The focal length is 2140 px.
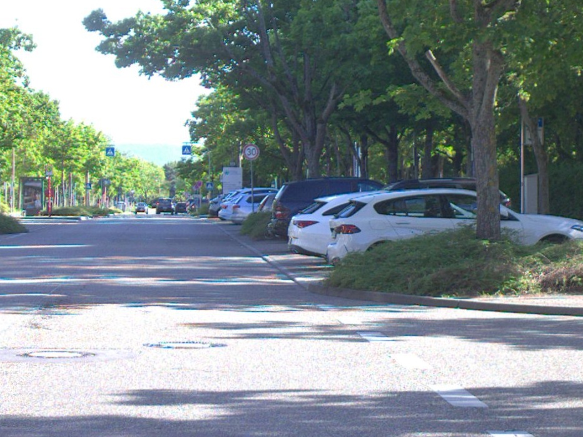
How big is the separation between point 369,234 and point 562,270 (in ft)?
16.3

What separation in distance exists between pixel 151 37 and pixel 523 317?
42.1 meters

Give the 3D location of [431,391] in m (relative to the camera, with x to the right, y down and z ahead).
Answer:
(1.04, 1.28, 15.99)

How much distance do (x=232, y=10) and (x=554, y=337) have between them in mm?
43489

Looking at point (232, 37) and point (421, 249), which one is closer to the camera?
point (421, 249)

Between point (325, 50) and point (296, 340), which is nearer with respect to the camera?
point (296, 340)

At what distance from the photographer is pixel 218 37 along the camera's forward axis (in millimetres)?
64070

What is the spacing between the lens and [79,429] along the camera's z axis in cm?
1329

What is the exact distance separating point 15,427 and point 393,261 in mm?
17640

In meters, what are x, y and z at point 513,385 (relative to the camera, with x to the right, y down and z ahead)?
(1.72, 1.28, 16.63)

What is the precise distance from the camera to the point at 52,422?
13.7m

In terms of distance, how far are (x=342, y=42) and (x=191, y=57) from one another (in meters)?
5.65

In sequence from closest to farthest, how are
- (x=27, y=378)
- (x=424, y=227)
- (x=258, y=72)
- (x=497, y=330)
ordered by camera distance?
1. (x=27, y=378)
2. (x=497, y=330)
3. (x=424, y=227)
4. (x=258, y=72)

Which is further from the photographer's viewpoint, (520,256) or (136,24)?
(136,24)

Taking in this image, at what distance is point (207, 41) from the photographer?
6449 centimetres

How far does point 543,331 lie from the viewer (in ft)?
76.8

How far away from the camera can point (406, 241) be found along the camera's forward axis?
31.8 meters

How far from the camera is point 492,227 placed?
3108 cm

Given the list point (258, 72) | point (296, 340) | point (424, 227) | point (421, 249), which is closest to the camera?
point (296, 340)

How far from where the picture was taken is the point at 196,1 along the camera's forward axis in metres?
66.8

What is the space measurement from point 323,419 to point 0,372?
4064 mm

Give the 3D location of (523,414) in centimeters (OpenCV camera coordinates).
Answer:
(157, 132, 1459)

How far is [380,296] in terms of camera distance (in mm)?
30016
